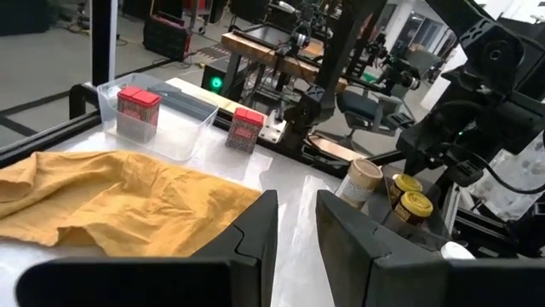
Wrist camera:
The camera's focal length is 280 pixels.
[request] Based on the photo, which is farther from the gripper's fingertips: the mustard cloth at (117, 200) or the lid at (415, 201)?
[reply] lid
[request] Which lateral direction decreases the gripper's distance from the tan-lidded jar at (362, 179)?
[reply] right
